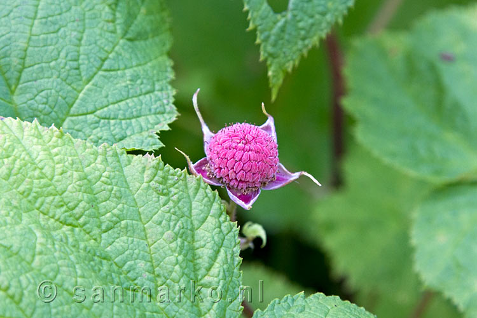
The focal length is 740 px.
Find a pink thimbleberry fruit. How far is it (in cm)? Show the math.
Pixel: (243, 159)
Edge pixels: (203, 143), (319, 185)
Apparent size = √((319 - 203)² + (185 - 143)²) = 123 px
Real size ≈ 2.6 cm
Depth = focal length × real size / apparent size = 740 × 2.6 / 123 = 15.6 cm
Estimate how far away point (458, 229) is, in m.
0.208
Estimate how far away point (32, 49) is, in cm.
16.3
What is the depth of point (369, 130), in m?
0.226
